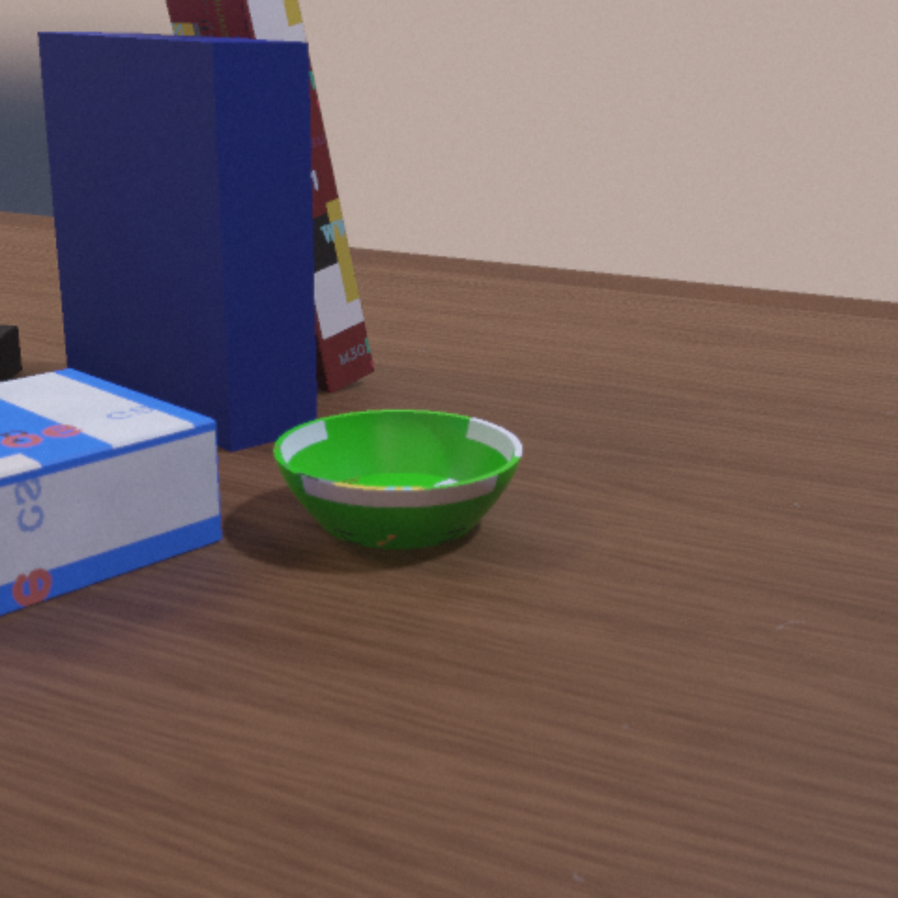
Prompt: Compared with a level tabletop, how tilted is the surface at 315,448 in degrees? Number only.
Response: 64

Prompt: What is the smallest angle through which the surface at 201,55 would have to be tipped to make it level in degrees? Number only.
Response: 90

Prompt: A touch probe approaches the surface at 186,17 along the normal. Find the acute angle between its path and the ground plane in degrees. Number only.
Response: 13

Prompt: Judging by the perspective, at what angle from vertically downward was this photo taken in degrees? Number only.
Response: 71

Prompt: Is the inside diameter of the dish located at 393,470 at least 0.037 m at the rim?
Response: Yes.

